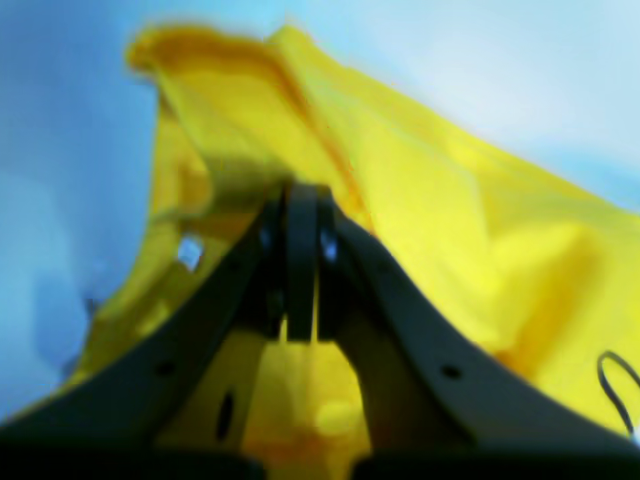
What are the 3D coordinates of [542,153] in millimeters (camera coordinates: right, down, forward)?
(102, -40, 172)

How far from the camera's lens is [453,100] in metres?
0.171

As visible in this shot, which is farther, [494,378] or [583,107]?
[583,107]

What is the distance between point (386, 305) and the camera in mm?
71

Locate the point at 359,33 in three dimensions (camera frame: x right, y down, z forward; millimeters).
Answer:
(18, -95, 169)

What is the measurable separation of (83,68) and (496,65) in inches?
7.19

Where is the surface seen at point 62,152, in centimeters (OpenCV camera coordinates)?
(-11.2, -3.8, 15.4)

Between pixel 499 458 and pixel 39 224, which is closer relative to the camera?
pixel 499 458

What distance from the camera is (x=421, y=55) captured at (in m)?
0.170

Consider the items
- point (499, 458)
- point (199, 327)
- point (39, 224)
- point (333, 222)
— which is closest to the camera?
point (499, 458)

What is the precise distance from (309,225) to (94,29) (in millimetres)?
140

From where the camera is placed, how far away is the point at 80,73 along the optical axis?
0.493ft

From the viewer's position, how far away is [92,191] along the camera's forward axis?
0.155 meters

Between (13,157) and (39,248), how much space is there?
0.041 meters

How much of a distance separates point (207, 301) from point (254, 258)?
17mm

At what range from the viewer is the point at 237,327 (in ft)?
0.233

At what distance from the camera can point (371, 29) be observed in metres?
0.169

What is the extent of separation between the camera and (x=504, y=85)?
0.561 ft

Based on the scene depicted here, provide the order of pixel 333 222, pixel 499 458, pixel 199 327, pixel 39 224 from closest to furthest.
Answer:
pixel 499 458, pixel 199 327, pixel 333 222, pixel 39 224

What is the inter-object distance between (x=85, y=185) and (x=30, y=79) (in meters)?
0.050

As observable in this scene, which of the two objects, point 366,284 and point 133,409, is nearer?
point 133,409

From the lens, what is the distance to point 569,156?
17.2cm

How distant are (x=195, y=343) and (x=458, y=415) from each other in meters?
0.042
